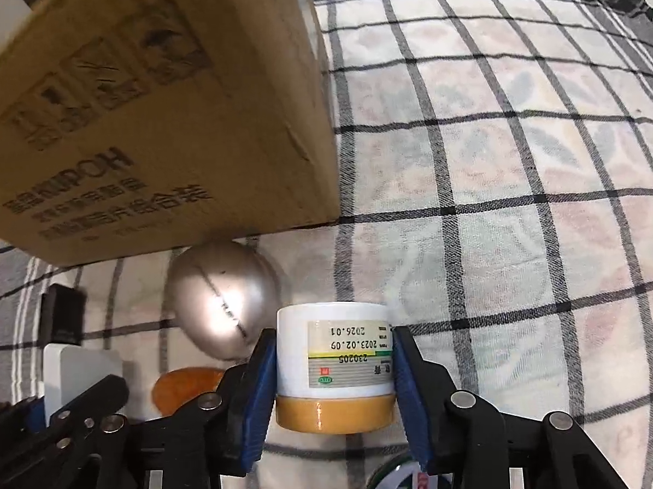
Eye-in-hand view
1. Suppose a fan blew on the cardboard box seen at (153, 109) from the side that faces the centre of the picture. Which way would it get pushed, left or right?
left
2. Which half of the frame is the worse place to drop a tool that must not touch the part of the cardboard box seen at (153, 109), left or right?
left
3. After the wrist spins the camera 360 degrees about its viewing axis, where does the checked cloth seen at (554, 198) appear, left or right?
right
